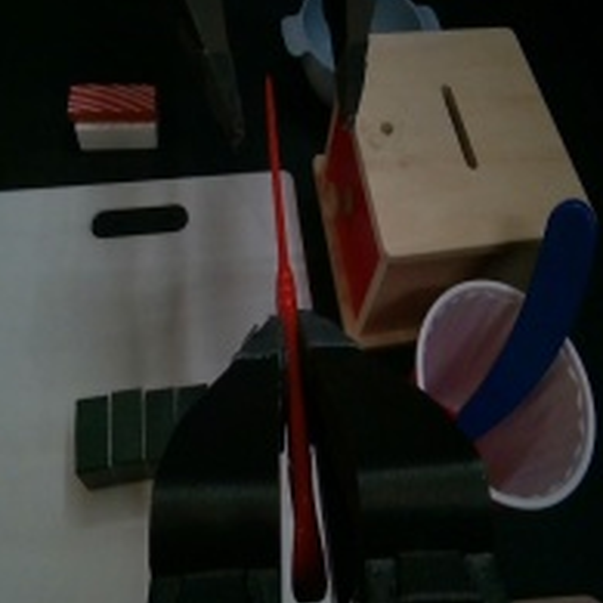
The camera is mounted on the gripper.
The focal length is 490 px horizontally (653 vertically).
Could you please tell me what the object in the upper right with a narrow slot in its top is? It is a box with a slot in its top.
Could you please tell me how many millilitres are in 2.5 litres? There are 2,500 millilitres in 2.5 litres.
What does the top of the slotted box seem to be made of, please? It seems to be made of light-coloured wood.
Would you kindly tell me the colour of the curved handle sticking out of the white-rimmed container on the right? The curved handle is blue.
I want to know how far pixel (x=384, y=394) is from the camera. 9.5 cm
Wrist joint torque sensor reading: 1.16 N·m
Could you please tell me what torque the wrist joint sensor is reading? The wrist joint torque sensor is reading 1.16 N·m.
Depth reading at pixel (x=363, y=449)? 8.1 cm
